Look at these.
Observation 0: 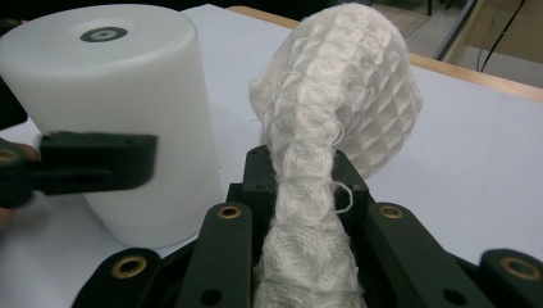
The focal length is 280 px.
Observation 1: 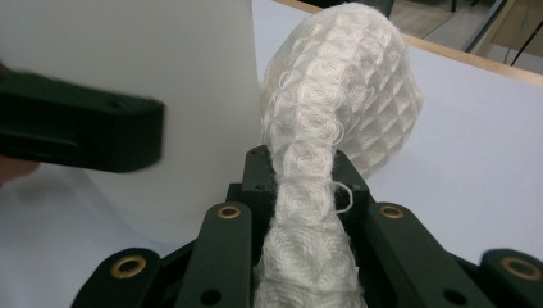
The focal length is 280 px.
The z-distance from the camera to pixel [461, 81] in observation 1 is 12in.
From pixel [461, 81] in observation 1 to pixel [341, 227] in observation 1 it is 13in.
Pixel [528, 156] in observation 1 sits 9in from the camera.
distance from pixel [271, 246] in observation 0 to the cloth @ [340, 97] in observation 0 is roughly 2in
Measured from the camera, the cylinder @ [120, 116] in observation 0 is 5in away.
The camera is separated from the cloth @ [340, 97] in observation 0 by 4in.
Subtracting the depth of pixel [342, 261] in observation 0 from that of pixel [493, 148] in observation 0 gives 8in.
